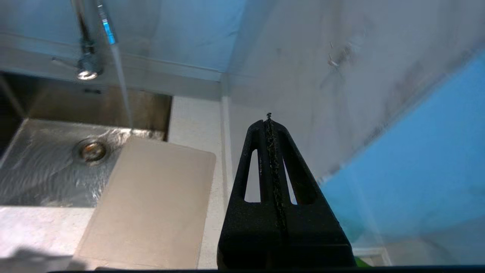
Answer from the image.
Please work out how wide the drain at x=91, y=151 is.
11.3 cm
When you look at this picture and think about how far things are from the camera, which would you say is nearer, the drain at x=91, y=151 or the cutting board?
The cutting board
Now find how far the drain at x=91, y=151 is from the cutting board at x=144, y=232.
47.2 cm
